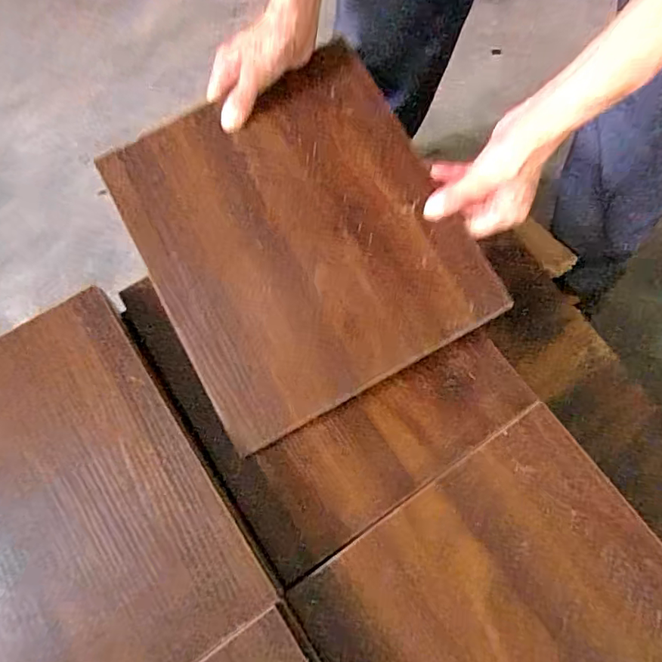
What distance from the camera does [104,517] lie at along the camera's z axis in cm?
43.2

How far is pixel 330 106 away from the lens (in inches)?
20.87

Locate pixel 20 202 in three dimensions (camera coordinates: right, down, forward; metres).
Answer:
(-0.655, -0.272, 1.064)

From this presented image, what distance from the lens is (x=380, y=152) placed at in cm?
52.9

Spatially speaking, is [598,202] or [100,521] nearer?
[100,521]

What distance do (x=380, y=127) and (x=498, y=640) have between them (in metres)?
0.501

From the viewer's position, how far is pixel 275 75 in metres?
0.512

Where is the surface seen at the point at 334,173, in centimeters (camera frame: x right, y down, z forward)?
(0.4, -16.3, 52.2)

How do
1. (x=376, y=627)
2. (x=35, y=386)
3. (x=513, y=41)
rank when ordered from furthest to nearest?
(x=513, y=41) > (x=35, y=386) > (x=376, y=627)

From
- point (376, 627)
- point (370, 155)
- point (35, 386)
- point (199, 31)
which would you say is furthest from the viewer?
point (199, 31)

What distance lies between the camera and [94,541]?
425 millimetres

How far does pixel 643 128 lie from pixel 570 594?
600mm

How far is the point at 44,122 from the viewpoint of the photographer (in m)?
1.161

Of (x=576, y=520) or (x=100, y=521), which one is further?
(x=576, y=520)

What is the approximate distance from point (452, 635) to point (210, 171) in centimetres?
49.1

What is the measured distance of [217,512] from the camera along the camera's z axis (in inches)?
17.06

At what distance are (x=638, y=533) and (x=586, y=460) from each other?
2.92 inches

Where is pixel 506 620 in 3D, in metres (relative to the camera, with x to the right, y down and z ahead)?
(0.153, 0.252, 0.439)

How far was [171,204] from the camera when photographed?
20.29 inches

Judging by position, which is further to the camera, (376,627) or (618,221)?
(618,221)

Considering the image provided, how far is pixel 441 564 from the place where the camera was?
45.1cm

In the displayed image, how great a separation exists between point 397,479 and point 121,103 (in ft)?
3.773

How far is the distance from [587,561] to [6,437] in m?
0.539
